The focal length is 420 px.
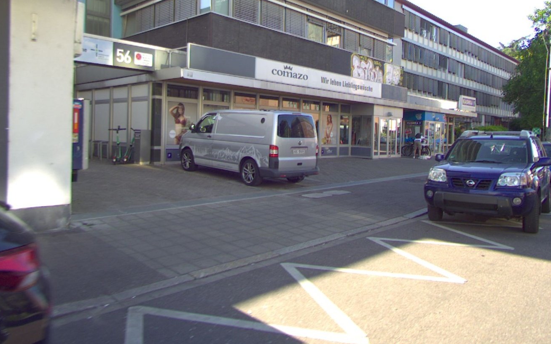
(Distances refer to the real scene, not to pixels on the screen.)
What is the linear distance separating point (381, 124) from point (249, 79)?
388 inches

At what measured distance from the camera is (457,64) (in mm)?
57507

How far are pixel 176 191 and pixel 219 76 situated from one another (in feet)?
18.0

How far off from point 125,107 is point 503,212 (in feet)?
41.0

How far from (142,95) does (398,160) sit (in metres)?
12.6

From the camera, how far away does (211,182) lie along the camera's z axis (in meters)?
10.7

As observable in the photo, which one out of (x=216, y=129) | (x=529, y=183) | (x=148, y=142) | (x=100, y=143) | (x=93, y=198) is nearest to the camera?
(x=529, y=183)

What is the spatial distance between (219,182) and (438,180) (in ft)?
17.9

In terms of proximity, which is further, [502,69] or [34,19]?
[502,69]

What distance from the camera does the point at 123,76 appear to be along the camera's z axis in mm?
15081

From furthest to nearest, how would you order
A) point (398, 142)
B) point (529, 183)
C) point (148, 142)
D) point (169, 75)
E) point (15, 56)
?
point (398, 142) → point (148, 142) → point (169, 75) → point (529, 183) → point (15, 56)

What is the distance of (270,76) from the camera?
615 inches

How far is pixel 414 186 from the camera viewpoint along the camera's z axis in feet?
38.8

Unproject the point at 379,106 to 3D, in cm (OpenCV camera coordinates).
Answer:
(532, -324, 2168)

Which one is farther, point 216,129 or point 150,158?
point 150,158

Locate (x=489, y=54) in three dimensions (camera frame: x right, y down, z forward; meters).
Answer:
(33.96, -17.94, 67.04)

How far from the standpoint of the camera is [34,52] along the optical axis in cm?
537

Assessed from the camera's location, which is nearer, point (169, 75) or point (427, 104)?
point (169, 75)

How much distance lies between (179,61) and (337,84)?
25.3 feet

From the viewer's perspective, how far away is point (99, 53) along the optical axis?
12.0m

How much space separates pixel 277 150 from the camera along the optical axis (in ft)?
33.6

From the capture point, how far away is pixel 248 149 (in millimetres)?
10723

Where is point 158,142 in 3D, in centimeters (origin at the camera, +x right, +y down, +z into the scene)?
(-394, -95, 1388)
